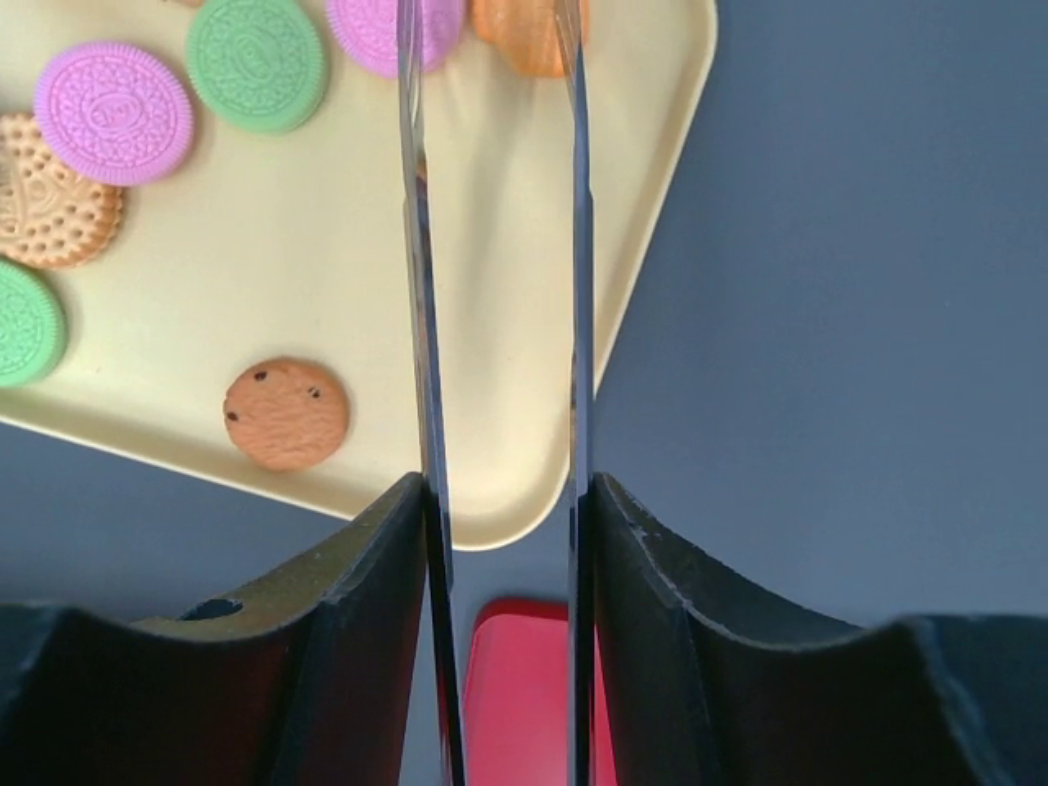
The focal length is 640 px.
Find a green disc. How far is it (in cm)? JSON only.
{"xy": [30, 311], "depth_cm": 21.6}
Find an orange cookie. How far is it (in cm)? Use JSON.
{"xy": [285, 405], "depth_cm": 22.9}
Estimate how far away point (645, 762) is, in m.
0.082
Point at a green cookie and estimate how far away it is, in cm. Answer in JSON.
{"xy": [256, 64], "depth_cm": 20.4}
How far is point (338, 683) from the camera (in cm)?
7.0
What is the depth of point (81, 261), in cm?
21.6
